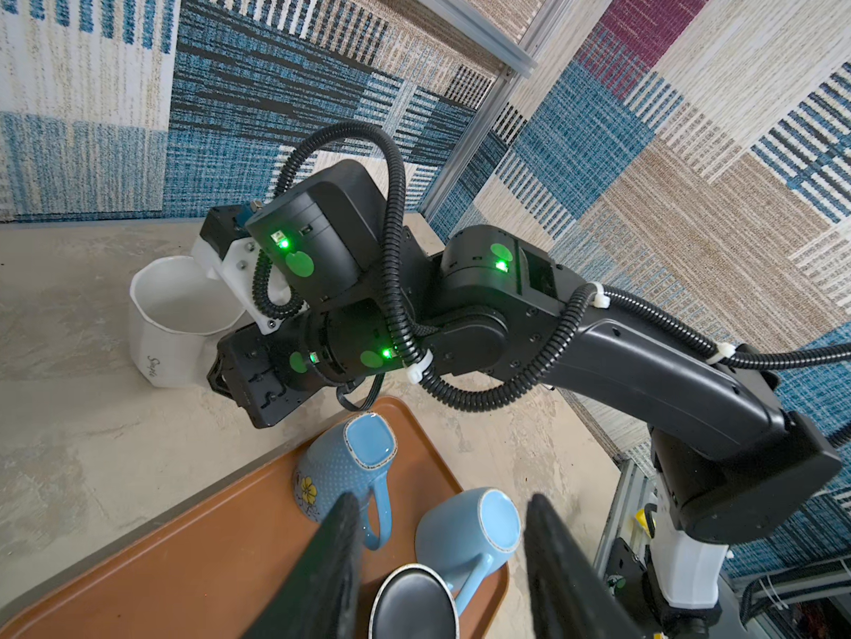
I'm trying to aim at the brown tray at pixel [193, 582] — tell me the sideways and up/down shift. Roughly is fine.
left by 8 inches, then down by 9 inches
How far apart are the fingertips and the blue mug at pixel [345, 462]? Roughly is fine.
10 inches
